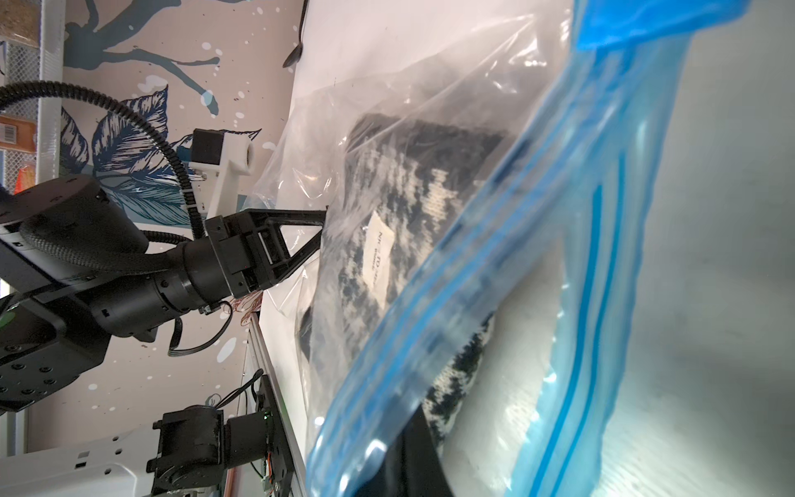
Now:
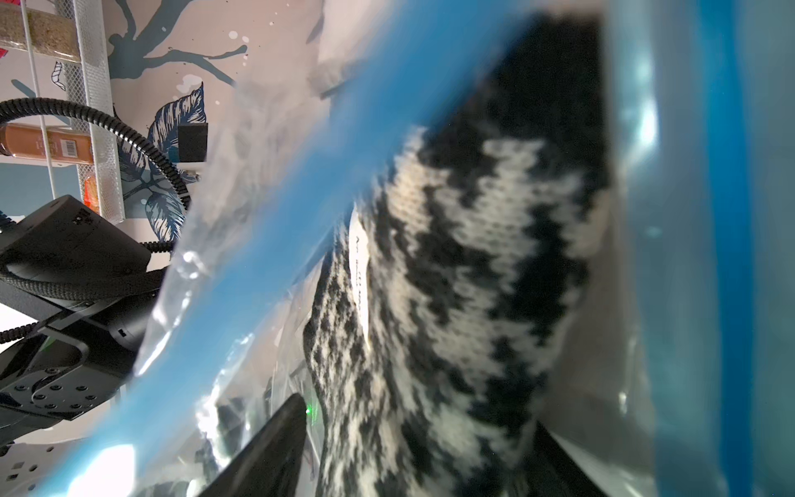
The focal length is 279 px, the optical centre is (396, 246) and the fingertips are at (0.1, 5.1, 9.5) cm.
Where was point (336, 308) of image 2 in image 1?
[342, 292]
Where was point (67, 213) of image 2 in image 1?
[92, 190]
